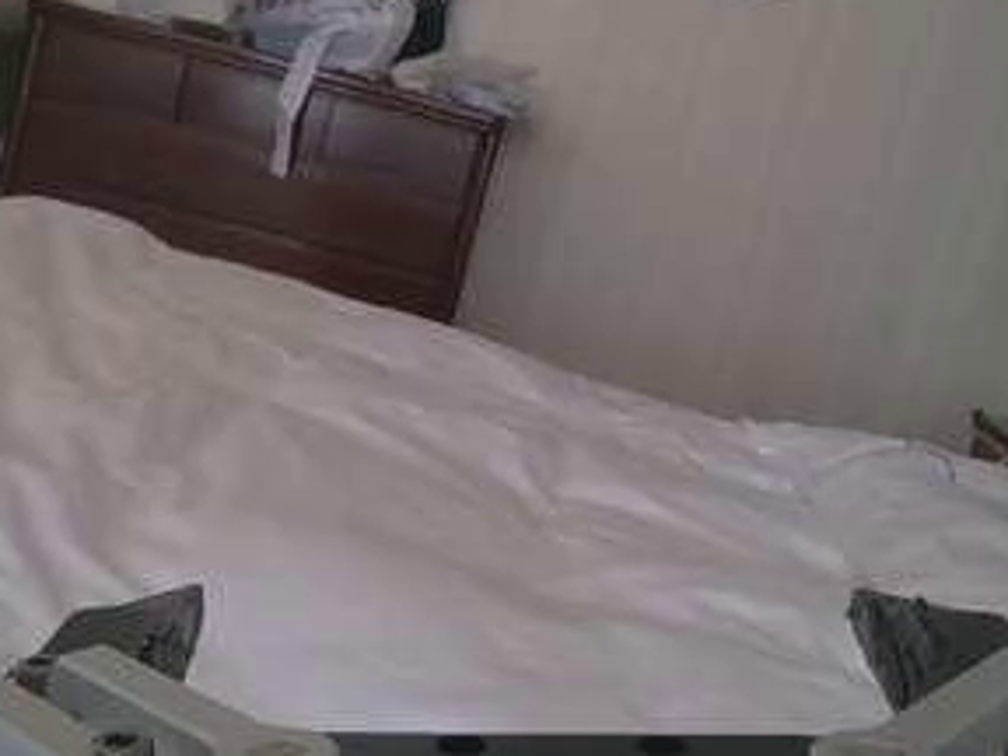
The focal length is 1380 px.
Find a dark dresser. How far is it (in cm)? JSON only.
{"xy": [148, 124], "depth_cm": 328.5}
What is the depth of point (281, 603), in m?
0.79
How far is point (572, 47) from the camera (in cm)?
367.7
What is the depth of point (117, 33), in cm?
325.5
